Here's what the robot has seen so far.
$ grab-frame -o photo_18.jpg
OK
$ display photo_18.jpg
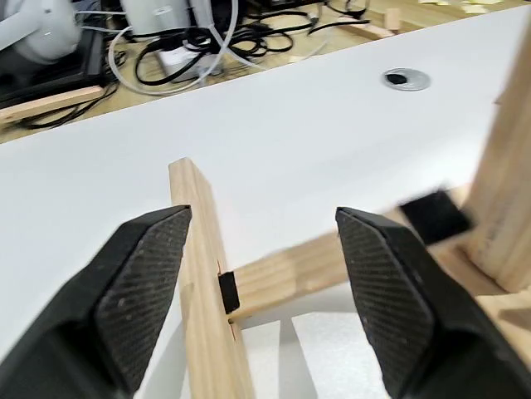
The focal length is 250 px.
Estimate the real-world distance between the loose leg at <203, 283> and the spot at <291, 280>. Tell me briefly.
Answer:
5.1 cm or so.
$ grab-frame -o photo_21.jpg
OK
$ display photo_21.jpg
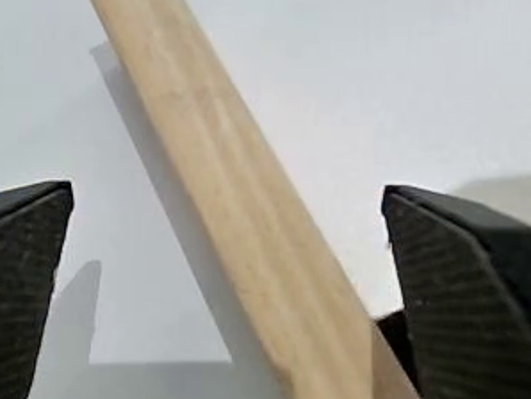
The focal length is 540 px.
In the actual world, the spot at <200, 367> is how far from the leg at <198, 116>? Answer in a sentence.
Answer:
The distance is about 5.9 cm.
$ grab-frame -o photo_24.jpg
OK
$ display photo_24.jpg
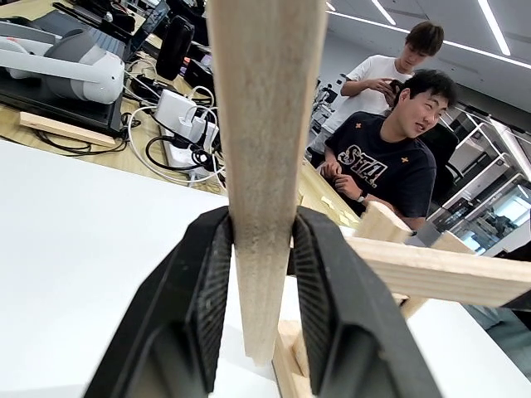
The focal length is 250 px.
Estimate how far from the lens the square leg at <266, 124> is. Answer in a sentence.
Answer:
It's roughly 6.5 cm from the lens.
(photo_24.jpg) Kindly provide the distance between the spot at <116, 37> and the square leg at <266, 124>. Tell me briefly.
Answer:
Somewhere around 113.2 cm.
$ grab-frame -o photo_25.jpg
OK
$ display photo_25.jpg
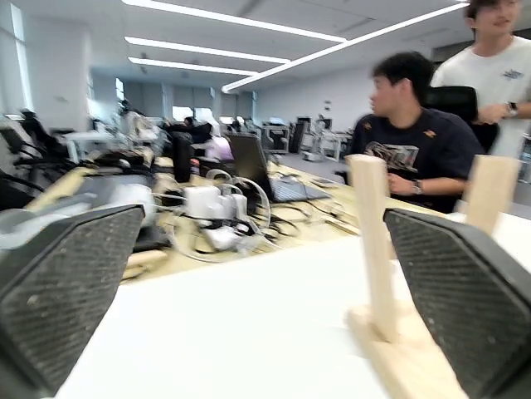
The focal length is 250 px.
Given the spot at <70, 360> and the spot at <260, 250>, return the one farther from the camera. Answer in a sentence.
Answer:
The spot at <260, 250> is farther.
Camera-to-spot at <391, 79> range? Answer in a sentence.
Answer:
That's 104.8 cm.
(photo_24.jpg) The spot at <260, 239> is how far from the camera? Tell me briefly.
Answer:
Close to 9.1 cm.
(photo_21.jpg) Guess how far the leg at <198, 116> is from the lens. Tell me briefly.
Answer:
Looks like 12.0 cm.
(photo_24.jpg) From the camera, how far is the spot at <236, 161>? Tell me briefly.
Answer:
Roughly 7.1 cm.
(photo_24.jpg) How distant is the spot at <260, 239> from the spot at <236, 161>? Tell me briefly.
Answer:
Close to 3.2 cm.
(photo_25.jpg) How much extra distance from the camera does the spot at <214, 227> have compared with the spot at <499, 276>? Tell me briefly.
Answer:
53.7 cm more distance.
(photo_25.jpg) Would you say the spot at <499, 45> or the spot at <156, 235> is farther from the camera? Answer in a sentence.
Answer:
The spot at <499, 45> is the farther one.
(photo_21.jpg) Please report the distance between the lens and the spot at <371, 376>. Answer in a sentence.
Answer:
It's about 9.9 cm away.
